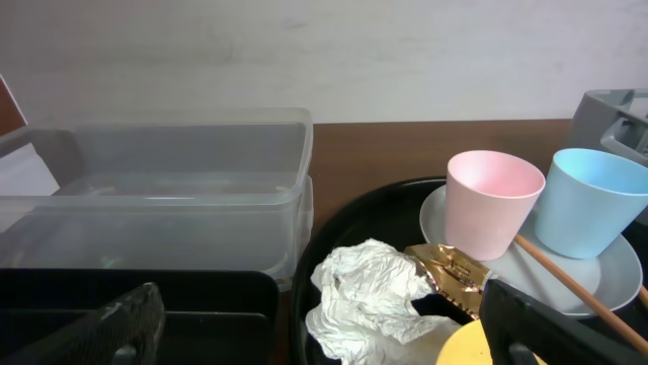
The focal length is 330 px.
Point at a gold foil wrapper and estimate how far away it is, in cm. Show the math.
Position in the image: (453, 274)
Edges: (436, 291), (463, 253)
Span in the image = √((463 − 436)² + (291 − 253)²) = 47 px
Physical span ≈ 3.9 cm
Distance = focal length × physical span ÷ span in the image = 330 × 3.9 ÷ 47 = 27.4 cm
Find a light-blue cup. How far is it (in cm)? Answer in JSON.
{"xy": [589, 199], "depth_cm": 26.8}
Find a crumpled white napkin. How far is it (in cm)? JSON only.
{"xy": [367, 297], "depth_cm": 25.2}
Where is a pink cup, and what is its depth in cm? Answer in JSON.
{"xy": [493, 201], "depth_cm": 26.3}
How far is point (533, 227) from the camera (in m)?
0.354
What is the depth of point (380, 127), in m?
0.602
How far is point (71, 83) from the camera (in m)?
0.569
